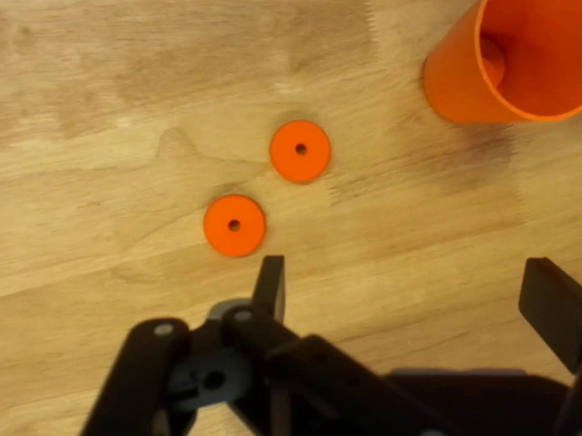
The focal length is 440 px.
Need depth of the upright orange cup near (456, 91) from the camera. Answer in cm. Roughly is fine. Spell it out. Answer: Twenty-four centimetres
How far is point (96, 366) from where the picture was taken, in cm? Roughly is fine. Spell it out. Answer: Twenty-seven centimetres
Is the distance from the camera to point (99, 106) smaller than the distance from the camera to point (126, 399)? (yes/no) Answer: No
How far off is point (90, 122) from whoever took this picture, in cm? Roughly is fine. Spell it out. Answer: Twenty-six centimetres
